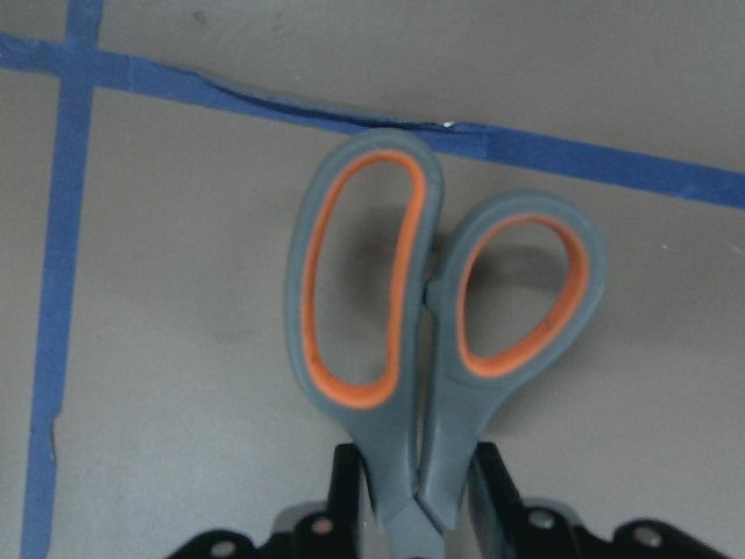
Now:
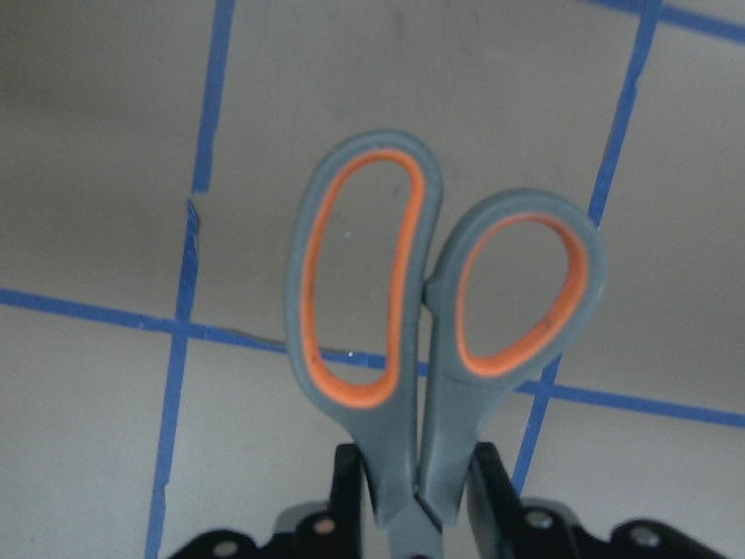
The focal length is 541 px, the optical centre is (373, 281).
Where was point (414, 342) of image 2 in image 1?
moved
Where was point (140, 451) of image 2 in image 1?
[5, 348]
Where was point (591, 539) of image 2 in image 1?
on the gripper
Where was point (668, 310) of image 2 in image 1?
out of view
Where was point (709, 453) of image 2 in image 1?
out of view
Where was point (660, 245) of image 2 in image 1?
out of view
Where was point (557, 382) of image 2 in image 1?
out of view
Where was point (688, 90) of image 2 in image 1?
out of view
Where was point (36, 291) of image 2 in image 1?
out of view
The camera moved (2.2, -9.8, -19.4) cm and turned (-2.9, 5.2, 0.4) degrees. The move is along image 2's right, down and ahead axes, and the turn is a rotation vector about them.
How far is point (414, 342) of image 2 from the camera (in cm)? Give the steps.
In image 1: it moved, so can't triangulate
Estimated depth ~ 14.4 cm
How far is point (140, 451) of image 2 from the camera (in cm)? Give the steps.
In image 1: (5, 348)
Lens distortion: small
Corrected for the turn = (5, 348) rotated by (2.9, -5.2, -0.4) degrees = (-69, 327)
Parallax in x = -69 - 140 = -209 px
Pixels from centre = -69 - 373 = -442 px
Depth = (focal length * move right - pixels from centre * move ahead) / parallax = (541 * 2.2 - (-442) * (-19.4)) / (-209) = (1190.2 - 8574.8) / (-209) = -7384.6 / (-209) = 35.3 cm
